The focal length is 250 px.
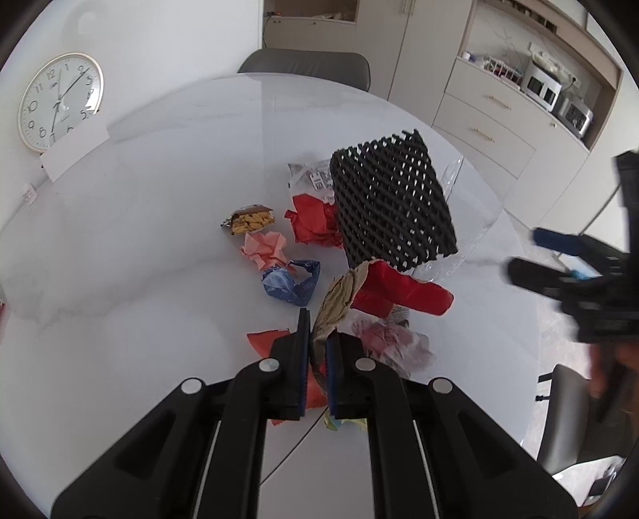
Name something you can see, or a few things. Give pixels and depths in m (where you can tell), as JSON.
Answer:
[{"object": "blue wrapper", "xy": [292, 282], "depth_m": 0.201}, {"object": "white table", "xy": [140, 280], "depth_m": 0.216}, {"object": "pink paper", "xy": [266, 248], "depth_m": 0.230}, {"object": "black foam net", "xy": [391, 204]}, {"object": "red crumpled paper", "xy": [316, 224], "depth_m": 0.230}, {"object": "snack packet", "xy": [252, 222], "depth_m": 0.228}]

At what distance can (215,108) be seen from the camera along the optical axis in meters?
0.448

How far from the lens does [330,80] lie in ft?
2.026

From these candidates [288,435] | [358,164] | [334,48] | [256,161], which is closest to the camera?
[288,435]

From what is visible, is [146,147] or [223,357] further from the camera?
[146,147]

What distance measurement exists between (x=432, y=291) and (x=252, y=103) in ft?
1.811

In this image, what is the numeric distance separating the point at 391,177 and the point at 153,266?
0.254 metres

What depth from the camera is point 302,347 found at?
0.283 ft

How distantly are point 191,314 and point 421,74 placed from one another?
195.8 centimetres

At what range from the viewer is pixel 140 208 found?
27.1 centimetres

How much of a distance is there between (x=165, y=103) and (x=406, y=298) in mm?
736

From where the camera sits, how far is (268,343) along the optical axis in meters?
0.175

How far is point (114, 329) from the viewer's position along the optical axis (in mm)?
182

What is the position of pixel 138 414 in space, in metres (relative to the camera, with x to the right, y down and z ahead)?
(-0.158, 0.138, 0.144)

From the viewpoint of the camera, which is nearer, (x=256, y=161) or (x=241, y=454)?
(x=241, y=454)

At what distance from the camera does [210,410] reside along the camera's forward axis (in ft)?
0.199

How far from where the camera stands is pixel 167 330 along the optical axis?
19.4cm

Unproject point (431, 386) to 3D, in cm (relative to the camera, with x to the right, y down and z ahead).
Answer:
(3.6, 3.9, 6.3)
